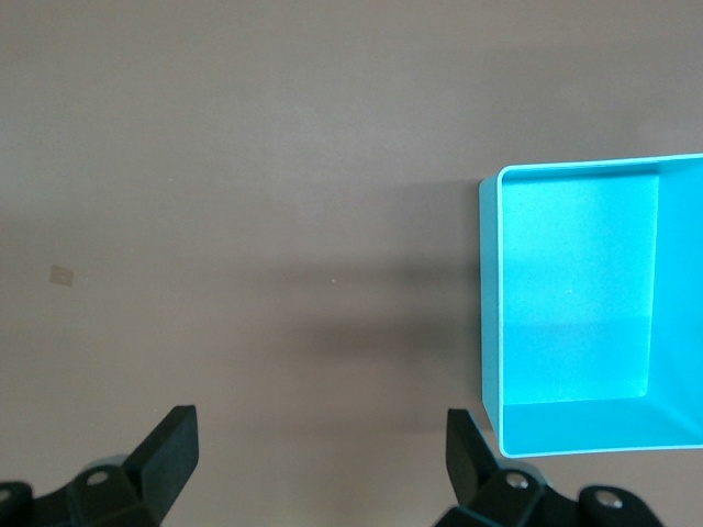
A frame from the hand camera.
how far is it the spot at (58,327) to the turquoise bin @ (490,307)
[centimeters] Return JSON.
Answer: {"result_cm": 55.8}
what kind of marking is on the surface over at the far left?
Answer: a small, faint brownish patch
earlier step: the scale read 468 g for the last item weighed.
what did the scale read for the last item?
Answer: 468 g
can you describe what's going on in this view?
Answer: an empty bright blue bin sits on a plain greyish-beige surface, over at the right side. two black gripper fingers reach in from the bottom, and they aren't holding anything. there's a soft shadow to the left of the bin.
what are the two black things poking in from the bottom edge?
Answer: they're the fingers of the gripper.
